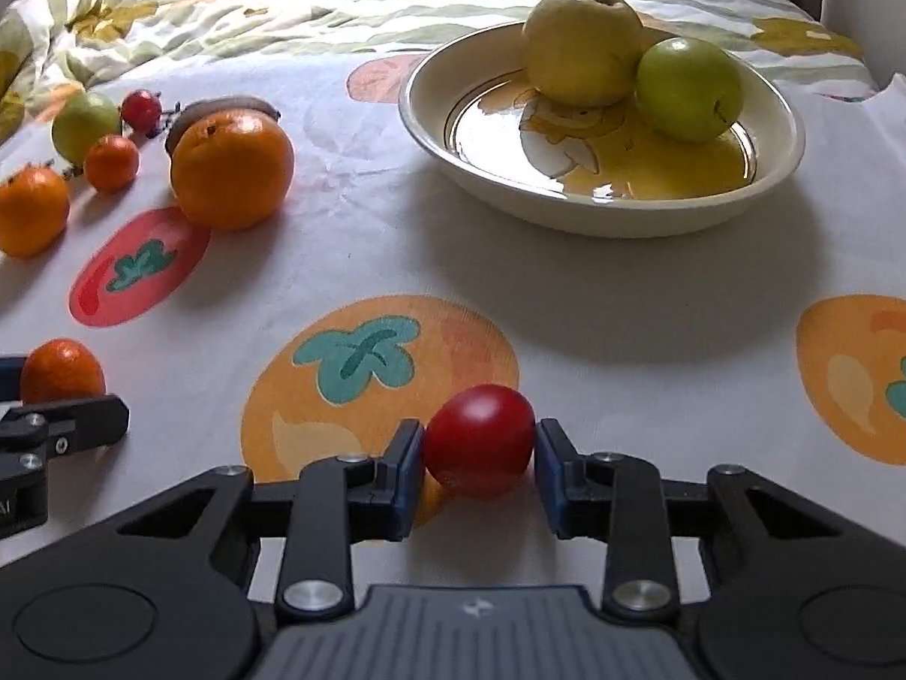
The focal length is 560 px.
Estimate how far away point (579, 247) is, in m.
0.23
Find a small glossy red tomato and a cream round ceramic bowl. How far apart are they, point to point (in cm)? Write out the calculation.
Small glossy red tomato: at (477, 443), depth ≈ 13.1 cm
Cream round ceramic bowl: at (482, 57), depth ≈ 31.0 cm
Gap in the image plane ≈ 17.9 cm
Depth gap = 31.0 − 13.1 = 17.9 cm
Total distance = √(gap in the image plane² + depth gap²) = √(17.9² + 17.9²) = 25.3 cm
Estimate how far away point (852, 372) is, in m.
0.18
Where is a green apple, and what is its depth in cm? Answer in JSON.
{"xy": [690, 87], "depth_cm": 23.8}
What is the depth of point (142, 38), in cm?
97.3
